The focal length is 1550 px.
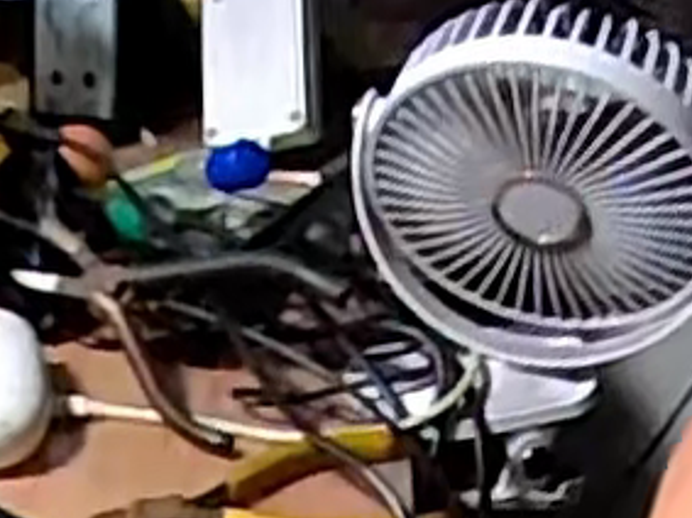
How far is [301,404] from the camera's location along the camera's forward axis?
2.051 feet

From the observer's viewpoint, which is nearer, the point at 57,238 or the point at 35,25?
the point at 57,238

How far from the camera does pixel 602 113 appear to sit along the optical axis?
1.983 feet

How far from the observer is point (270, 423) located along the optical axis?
0.610 m

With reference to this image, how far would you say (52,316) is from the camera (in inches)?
26.05

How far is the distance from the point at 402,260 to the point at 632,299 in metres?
0.100

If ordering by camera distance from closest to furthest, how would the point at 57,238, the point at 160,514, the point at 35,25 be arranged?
1. the point at 160,514
2. the point at 57,238
3. the point at 35,25

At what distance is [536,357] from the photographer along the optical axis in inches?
26.22

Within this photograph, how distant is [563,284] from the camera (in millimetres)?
663

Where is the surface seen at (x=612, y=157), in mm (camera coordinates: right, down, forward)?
(106, -40, 618)

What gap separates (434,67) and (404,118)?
2.8cm

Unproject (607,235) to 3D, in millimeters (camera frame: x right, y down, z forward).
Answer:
(108, -10, 641)

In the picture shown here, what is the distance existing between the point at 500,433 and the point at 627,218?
10.2 cm

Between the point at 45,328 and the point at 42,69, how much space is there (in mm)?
321

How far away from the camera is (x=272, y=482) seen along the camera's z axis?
1.854ft

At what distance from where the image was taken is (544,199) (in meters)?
0.634

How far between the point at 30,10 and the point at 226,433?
1.401 ft

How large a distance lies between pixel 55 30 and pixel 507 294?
39.3 cm

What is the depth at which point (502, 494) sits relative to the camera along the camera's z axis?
63.5cm

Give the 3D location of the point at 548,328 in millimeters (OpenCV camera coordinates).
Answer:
(89, 31, 686)

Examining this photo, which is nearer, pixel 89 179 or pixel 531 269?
pixel 531 269

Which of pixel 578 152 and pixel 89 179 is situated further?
pixel 89 179

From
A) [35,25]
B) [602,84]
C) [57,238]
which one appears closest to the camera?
[602,84]
